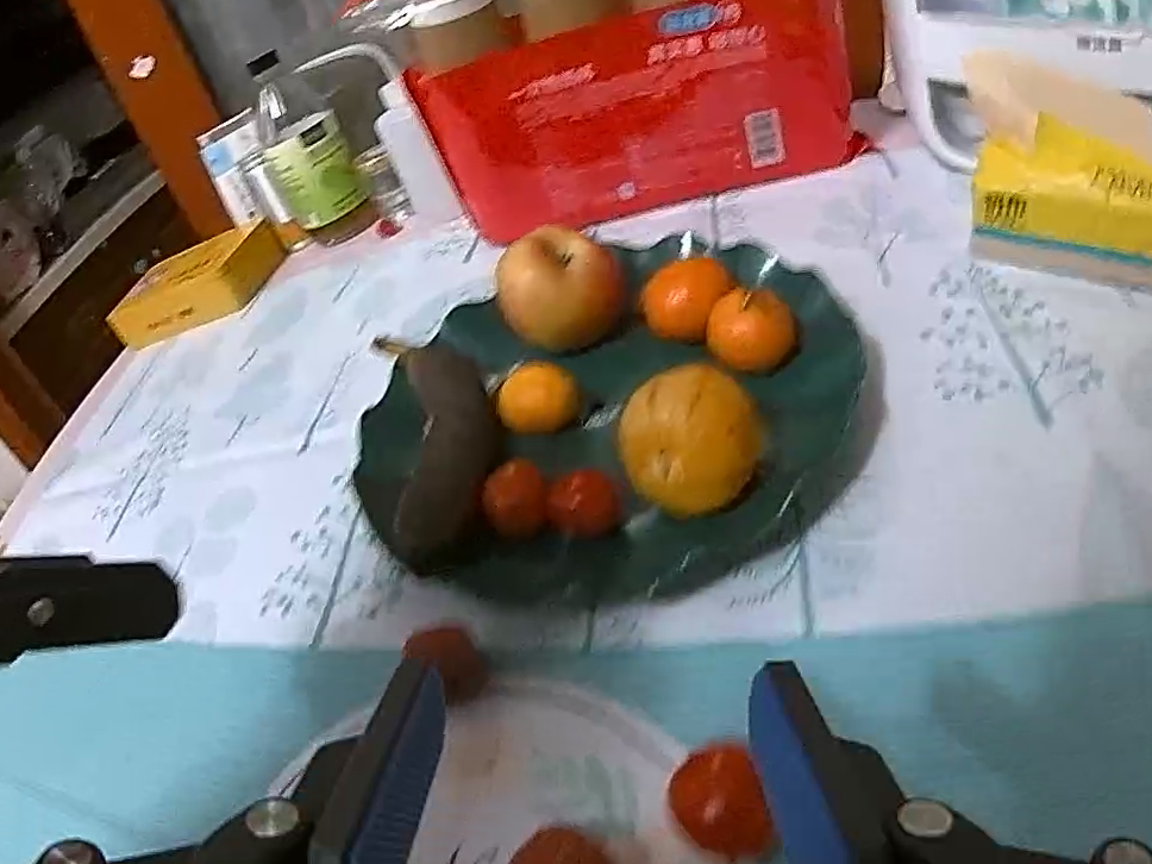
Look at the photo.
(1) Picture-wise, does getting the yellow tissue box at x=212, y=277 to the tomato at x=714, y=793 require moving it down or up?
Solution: down
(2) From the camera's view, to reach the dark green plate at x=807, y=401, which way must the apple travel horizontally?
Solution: right
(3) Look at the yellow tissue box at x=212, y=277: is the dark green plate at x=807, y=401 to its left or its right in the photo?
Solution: right
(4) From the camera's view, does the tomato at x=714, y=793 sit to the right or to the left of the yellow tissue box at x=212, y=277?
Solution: right
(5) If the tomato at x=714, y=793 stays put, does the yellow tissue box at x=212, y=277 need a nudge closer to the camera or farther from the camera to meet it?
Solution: closer
